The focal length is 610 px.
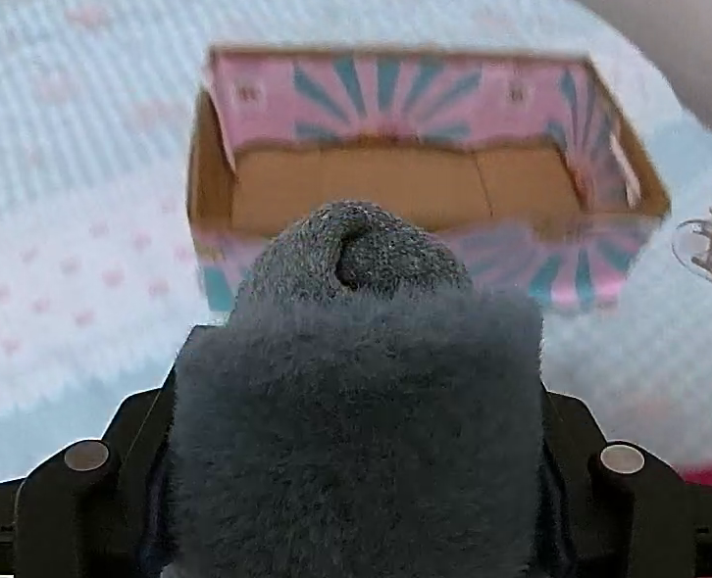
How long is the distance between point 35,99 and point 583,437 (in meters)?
0.587

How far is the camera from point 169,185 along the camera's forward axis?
477 millimetres

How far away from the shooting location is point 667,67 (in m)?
0.753

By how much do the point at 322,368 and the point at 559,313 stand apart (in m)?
0.397

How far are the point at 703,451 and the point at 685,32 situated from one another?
611 mm

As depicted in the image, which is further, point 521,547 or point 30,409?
point 30,409

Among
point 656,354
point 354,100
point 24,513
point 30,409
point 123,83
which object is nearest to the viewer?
point 24,513

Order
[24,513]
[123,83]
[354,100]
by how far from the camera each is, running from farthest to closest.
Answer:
1. [123,83]
2. [354,100]
3. [24,513]

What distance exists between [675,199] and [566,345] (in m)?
0.207

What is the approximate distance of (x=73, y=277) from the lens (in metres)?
0.423

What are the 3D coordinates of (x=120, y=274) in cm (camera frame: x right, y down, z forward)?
(-17.5, -0.7, 42.9)

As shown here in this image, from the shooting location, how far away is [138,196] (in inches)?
18.43

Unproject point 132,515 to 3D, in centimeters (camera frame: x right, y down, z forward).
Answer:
(-2.9, 3.1, 7.4)

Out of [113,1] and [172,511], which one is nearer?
[172,511]

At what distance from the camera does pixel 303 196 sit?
47.3 cm

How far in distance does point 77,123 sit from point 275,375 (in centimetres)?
52.3

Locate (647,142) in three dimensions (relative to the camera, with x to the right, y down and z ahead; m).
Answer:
(0.295, -0.139, 0.546)

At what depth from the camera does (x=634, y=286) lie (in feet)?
1.480

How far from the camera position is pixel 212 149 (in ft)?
1.336

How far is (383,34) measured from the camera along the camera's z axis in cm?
60.6

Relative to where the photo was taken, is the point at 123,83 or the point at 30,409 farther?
the point at 123,83

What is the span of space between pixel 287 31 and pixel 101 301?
351mm

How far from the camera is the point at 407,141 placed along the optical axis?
50.1 cm
